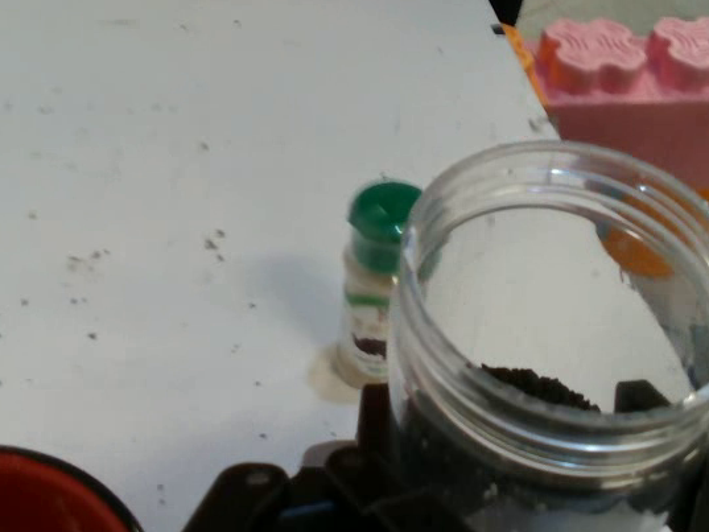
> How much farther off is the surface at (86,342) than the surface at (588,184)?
0.231 m.
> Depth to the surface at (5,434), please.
0.364 m.
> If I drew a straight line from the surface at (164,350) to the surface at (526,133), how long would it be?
0.286 m.
